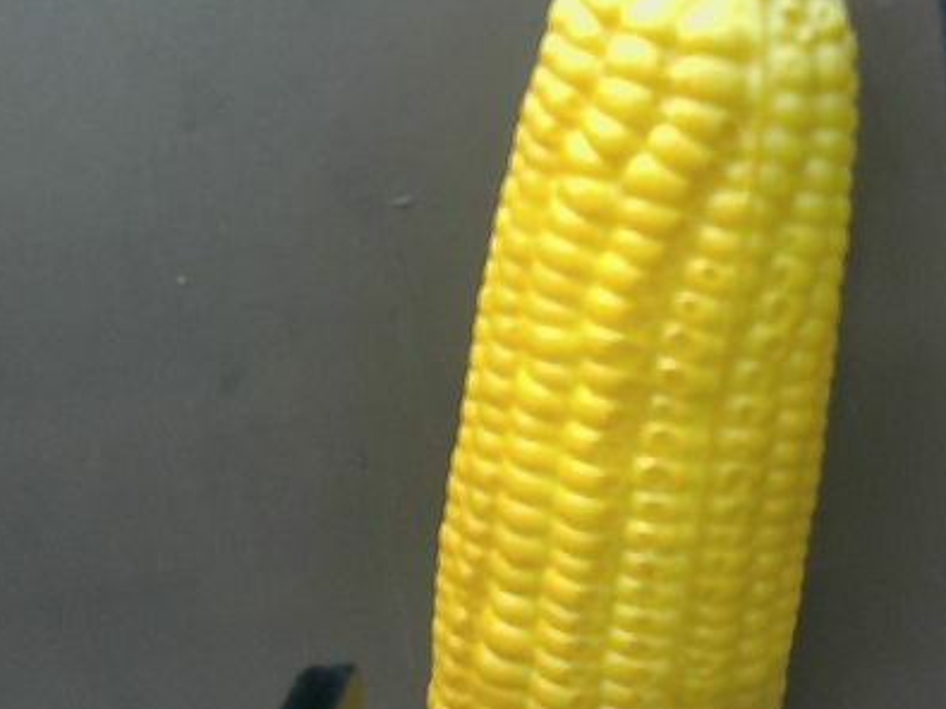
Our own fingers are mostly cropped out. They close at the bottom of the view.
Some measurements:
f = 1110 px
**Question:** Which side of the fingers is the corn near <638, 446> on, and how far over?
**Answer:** 0.9 cm to the left, roughly.

